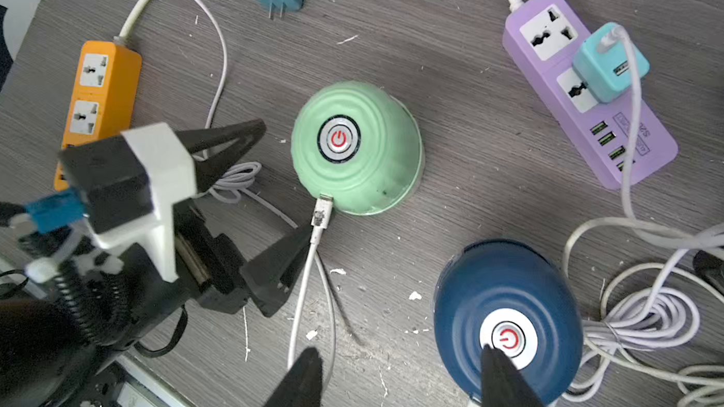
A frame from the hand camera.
Query: Between saying the teal adapter at <599, 65> is on the photo's right and saying it is on the photo's left, which is accurate, the second or the first?
Result: The first.
Query: To centre the purple power strip at <544, 35> in the photo, should the camera be panned left or right?
Result: Right.
Query: After trading the spots of the teal adapter at <599, 65> and the mint-green domed grinder at <358, 158>, which way would the teal adapter at <599, 65> have moved in the picture, right or left?
Result: Left.
Query: As the camera sees it, on which side, left or right, is the purple power strip at <544, 35> free to be touched without a sideways swipe also catching the mint-green domed grinder at <358, 158>?
Result: Right.
